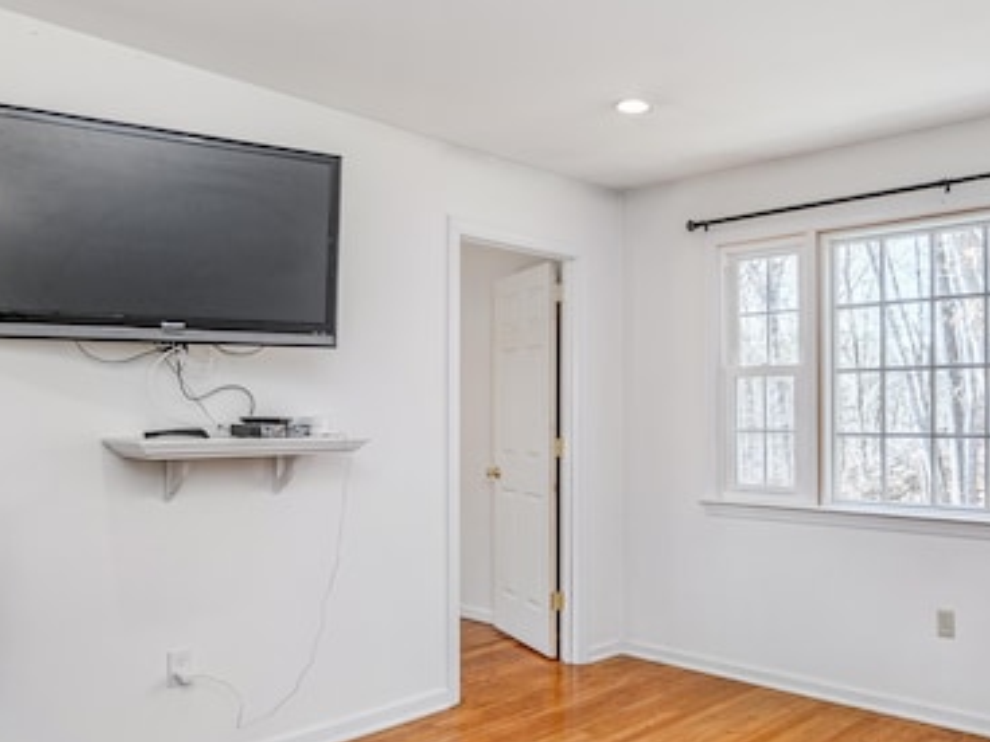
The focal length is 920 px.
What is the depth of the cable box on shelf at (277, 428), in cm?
326.1
